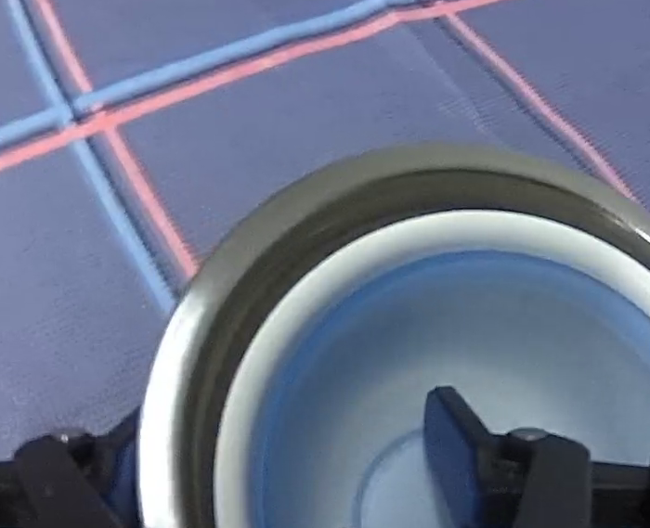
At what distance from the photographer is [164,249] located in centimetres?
19.3

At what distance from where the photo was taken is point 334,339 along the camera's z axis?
14.2cm

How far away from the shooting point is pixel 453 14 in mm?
269

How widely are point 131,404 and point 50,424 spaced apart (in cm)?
2.2

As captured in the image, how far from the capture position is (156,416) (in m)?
0.11

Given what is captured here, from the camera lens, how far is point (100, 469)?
10.6cm

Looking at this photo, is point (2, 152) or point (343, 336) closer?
point (343, 336)

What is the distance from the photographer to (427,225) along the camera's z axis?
0.14 metres

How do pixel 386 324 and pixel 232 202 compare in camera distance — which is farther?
pixel 232 202

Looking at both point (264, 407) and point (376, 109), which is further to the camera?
point (376, 109)

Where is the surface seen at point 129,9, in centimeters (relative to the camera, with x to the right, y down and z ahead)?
(-7.4, -9.5, 24.1)

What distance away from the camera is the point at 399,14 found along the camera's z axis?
10.31 inches

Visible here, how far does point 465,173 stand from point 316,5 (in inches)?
5.56

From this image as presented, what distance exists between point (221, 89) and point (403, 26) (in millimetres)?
81

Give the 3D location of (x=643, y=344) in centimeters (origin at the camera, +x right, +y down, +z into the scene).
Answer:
(7.2, 1.9, 14.6)

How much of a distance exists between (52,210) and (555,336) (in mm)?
143

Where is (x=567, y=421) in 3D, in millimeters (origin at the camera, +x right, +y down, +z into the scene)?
(58, 38, 156)

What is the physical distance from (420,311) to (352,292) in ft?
0.07

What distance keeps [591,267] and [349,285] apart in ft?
0.18

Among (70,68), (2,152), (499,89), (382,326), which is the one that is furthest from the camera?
(499,89)

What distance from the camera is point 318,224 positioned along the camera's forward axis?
0.447 ft

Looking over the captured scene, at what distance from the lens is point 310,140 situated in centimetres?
22.1

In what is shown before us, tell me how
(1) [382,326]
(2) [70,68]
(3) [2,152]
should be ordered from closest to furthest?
(1) [382,326]
(3) [2,152]
(2) [70,68]
